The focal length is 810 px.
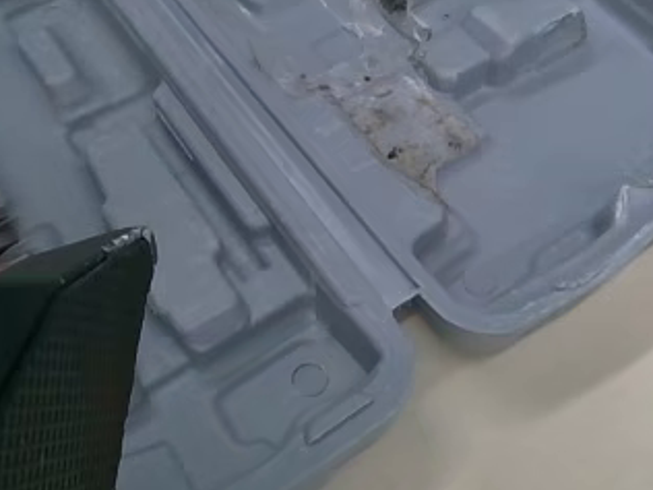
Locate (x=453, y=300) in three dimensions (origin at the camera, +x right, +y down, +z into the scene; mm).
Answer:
(28, 12, 182)

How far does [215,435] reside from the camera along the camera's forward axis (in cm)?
17.8

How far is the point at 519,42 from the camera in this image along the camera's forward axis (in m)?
0.222

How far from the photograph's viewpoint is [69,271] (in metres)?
0.083

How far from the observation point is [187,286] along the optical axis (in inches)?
7.45

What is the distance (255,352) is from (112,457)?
0.097 metres

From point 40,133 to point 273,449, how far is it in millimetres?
110

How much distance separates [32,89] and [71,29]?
0.93 inches

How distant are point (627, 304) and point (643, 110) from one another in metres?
0.057

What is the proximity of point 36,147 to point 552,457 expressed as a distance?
0.499ft

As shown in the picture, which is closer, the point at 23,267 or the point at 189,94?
the point at 23,267

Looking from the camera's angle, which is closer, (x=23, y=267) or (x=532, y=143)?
(x=23, y=267)

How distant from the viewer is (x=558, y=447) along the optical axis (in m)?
0.182

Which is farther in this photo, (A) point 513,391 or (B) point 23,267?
(A) point 513,391

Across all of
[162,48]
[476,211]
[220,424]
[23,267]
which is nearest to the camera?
[23,267]

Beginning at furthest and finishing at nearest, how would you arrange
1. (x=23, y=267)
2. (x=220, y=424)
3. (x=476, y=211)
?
(x=476, y=211) → (x=220, y=424) → (x=23, y=267)

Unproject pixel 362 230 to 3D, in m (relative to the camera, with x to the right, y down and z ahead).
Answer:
(0.009, -0.004, 0.195)

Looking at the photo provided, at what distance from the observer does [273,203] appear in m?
0.197

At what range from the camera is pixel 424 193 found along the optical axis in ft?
0.653

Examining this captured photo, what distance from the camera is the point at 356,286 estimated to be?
0.185 m

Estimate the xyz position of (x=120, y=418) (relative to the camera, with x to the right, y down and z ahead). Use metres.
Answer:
(-0.023, 0.019, 0.094)

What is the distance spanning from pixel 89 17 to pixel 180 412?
12.9 cm

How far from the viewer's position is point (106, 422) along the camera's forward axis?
0.291ft
